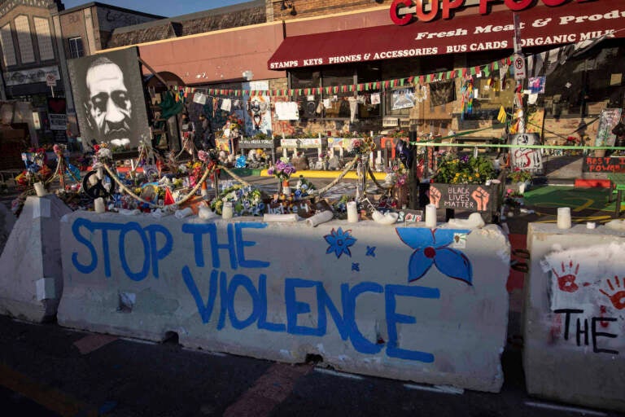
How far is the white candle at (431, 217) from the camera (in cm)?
364.6
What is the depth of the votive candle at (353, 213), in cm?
405.1
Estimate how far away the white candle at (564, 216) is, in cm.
343.6
